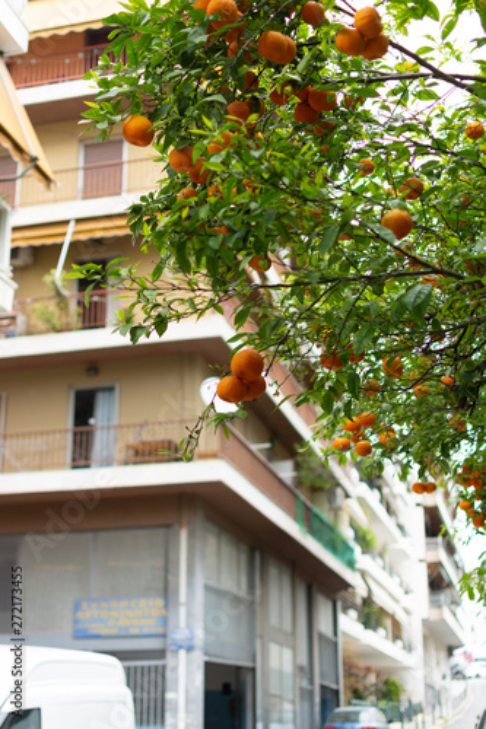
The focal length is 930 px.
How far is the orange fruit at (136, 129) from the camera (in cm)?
364.3
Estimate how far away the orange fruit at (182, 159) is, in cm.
357.2
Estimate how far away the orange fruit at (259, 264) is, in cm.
368.2
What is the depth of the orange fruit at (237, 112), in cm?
354.4
